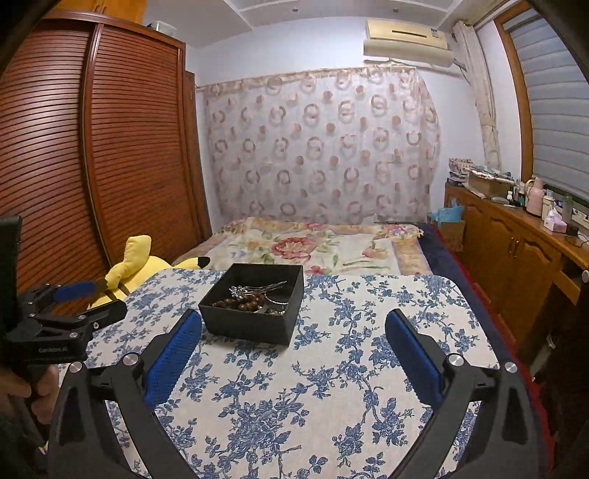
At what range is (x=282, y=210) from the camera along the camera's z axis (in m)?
2.279

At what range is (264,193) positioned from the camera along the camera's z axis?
7.350 ft

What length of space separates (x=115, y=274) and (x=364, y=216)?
2064 mm

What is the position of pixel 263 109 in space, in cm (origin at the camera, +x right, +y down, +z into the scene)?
(-29.4, -134.4, 189.3)

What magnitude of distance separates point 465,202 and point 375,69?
4.731ft

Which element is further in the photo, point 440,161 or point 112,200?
point 440,161

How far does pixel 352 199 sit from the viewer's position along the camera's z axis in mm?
2095

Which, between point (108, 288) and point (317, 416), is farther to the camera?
point (108, 288)

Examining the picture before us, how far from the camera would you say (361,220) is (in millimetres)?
2161

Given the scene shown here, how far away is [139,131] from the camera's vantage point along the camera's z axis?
32.73 inches

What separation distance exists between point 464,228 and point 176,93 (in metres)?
2.329

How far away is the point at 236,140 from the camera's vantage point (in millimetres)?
2060

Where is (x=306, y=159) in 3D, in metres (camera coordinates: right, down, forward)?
(0.127, -0.844, 2.028)

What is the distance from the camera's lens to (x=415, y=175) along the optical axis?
71.89 inches

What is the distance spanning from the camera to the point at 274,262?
1108 mm

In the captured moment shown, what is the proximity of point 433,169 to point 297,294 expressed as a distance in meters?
2.119

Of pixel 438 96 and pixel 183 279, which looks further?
pixel 438 96
